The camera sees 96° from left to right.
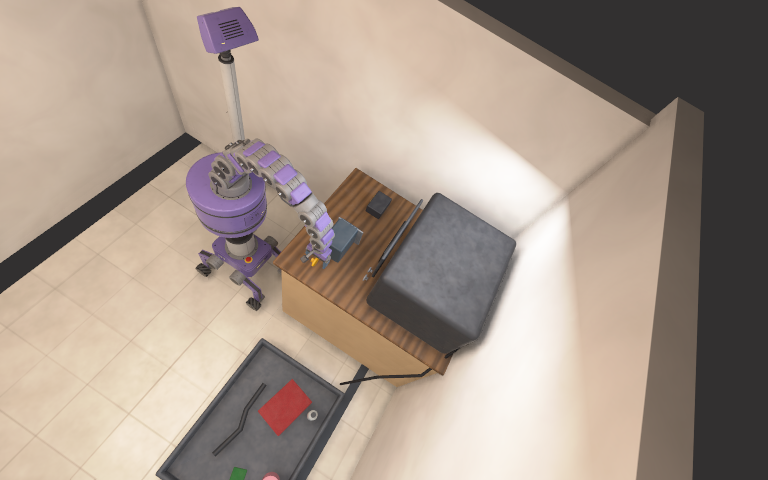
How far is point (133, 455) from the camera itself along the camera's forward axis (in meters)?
1.94

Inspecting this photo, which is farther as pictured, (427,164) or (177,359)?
(177,359)

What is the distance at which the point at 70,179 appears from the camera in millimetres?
2306

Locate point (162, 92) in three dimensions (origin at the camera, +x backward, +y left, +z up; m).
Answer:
(-2.552, 1.614, 1.075)

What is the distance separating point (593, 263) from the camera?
1.03m

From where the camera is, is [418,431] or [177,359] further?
[177,359]

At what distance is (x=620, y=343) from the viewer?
74.5cm

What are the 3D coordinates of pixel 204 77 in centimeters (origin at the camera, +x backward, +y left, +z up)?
(-229.7, 117.7, 106.6)

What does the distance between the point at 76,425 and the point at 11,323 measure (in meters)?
0.75

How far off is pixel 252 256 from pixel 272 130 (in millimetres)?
852

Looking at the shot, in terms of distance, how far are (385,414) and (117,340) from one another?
1741 mm

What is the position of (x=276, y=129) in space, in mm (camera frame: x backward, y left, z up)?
(-2316, 711, 731)

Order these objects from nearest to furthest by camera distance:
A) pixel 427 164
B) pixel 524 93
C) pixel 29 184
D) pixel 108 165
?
1. pixel 524 93
2. pixel 427 164
3. pixel 29 184
4. pixel 108 165

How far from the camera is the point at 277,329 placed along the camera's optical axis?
2431 millimetres

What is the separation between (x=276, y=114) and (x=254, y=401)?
1.79m

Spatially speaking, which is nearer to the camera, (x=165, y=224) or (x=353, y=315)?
(x=353, y=315)

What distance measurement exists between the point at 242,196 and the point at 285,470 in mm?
1624

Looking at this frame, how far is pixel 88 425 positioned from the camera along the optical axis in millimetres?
1954

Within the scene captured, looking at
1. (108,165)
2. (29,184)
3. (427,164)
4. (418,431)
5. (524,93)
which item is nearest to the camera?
(524,93)

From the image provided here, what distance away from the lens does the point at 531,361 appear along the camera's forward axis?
40.43 inches

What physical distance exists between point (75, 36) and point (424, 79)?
6.223ft

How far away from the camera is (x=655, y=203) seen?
3.038 feet

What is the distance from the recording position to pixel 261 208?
173.6cm
